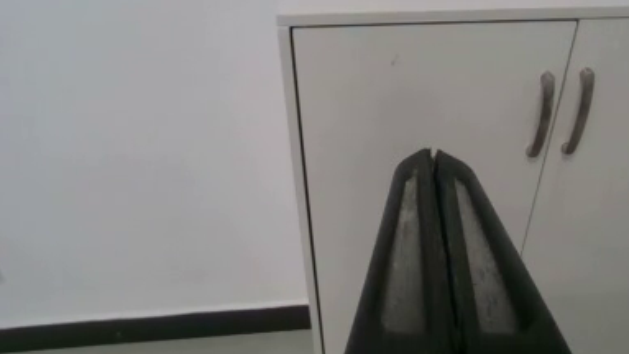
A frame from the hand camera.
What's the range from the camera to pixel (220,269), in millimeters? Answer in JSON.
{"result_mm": 1074}
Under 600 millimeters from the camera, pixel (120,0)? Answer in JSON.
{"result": false}
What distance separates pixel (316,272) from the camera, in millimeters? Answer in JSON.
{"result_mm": 629}
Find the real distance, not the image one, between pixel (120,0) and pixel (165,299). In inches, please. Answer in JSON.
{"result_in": 23.8}
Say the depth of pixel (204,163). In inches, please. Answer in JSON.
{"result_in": 36.2}
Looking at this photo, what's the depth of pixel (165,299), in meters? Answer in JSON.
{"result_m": 1.121}
